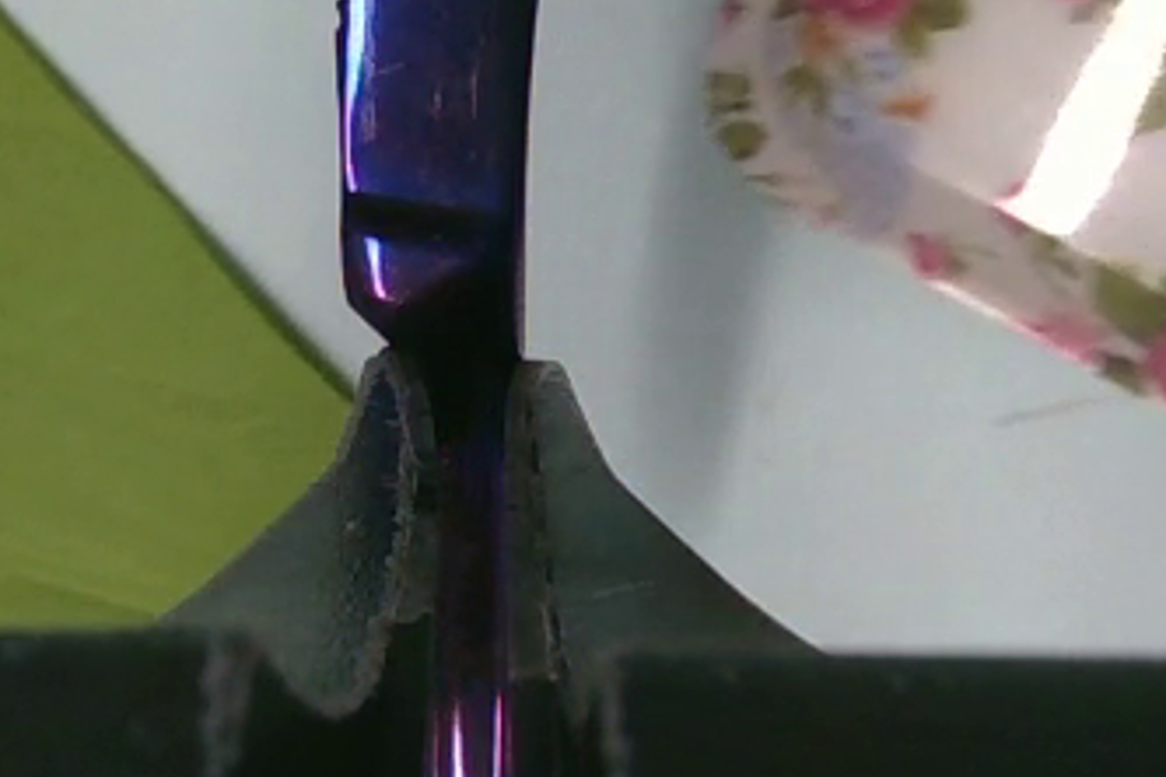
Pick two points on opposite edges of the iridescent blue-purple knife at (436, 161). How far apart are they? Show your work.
Physical size: about 1.8 cm
Opposite edges: (340, 158), (522, 164)
Size in pixels = sqrt((522 - 340)^2 + (164 - 158)^2) = 182 px
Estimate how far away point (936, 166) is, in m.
0.207
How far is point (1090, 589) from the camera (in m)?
0.230
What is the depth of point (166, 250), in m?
0.260
